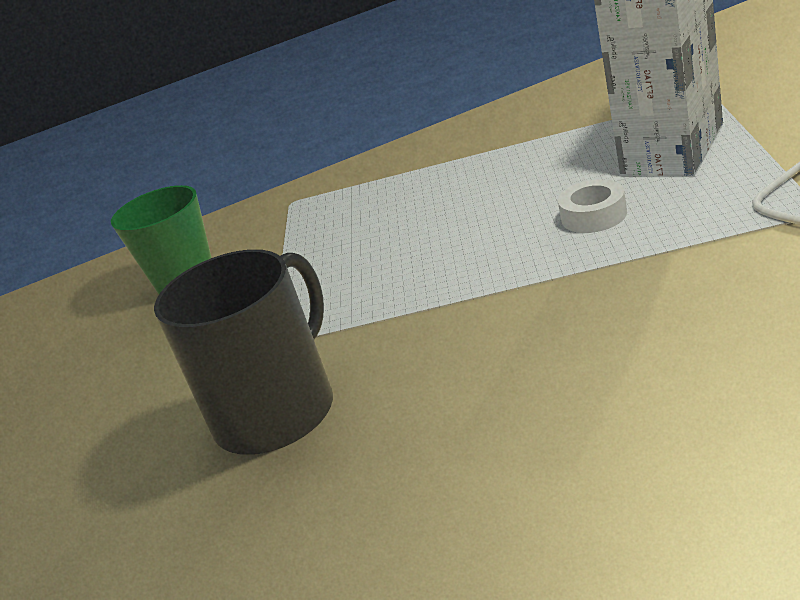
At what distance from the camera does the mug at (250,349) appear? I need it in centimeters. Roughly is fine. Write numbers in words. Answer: Fifty-eight centimetres
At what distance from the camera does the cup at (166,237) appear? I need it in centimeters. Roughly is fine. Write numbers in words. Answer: Seventy-nine centimetres
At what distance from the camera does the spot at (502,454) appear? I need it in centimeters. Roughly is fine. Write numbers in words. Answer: Fifty-six centimetres
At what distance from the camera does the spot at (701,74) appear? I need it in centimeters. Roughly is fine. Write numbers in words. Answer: Seventy-seven centimetres
